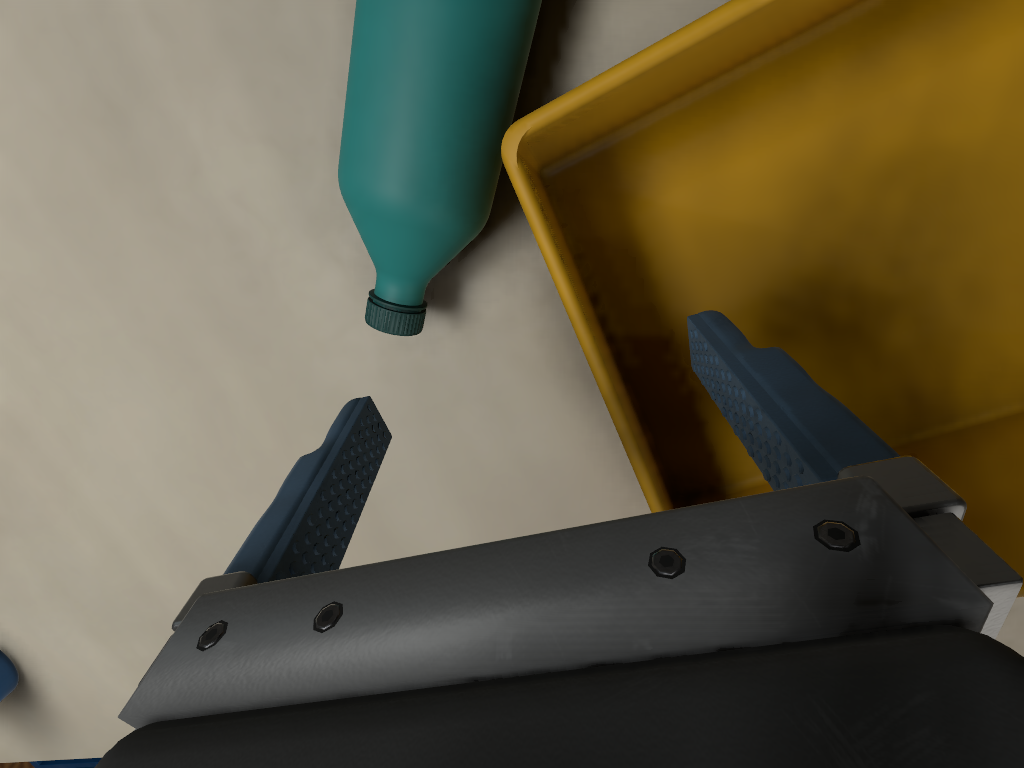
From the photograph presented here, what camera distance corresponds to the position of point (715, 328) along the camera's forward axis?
127 mm

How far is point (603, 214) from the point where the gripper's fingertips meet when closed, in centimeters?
15.2

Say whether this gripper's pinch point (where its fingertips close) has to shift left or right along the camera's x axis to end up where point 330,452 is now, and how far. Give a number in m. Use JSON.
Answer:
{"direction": "left", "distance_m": 0.060}

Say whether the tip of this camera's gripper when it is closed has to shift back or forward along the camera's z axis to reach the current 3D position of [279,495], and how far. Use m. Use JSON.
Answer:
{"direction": "back", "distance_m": 0.034}

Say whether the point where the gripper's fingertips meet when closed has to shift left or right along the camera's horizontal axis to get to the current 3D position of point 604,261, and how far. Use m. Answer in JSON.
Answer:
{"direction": "right", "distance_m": 0.052}

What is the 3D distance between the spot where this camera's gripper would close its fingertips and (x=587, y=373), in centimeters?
15.5

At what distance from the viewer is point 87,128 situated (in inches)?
11.19

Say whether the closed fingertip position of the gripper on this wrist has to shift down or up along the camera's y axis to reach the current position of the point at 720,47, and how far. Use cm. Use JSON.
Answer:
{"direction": "up", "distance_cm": 12.0}

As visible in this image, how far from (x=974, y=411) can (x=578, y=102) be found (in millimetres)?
316

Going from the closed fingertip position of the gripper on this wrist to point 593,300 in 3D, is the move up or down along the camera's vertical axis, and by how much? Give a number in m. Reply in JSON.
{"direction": "up", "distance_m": 0.052}

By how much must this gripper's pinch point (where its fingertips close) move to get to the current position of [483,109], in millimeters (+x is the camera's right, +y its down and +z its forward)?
(-18, -121, 41)

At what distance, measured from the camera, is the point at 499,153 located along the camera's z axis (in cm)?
21.7

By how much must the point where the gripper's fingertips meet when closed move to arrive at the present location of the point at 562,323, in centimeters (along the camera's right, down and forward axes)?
(2.9, -3.9, 13.7)

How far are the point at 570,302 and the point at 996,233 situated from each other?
255mm

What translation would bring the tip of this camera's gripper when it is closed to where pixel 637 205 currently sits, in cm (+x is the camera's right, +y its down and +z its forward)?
(6.8, -10.3, 10.1)

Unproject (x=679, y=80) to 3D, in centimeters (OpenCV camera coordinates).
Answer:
(7.0, -12.7, 18.5)

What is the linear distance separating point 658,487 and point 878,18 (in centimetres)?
25.0

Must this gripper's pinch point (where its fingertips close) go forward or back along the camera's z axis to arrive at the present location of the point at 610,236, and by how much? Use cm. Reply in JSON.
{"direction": "forward", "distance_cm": 10.9}

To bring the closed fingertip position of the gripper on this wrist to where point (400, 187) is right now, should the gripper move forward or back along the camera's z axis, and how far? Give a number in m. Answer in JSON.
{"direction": "forward", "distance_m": 0.044}

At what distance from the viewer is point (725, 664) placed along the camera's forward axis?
0.047 m
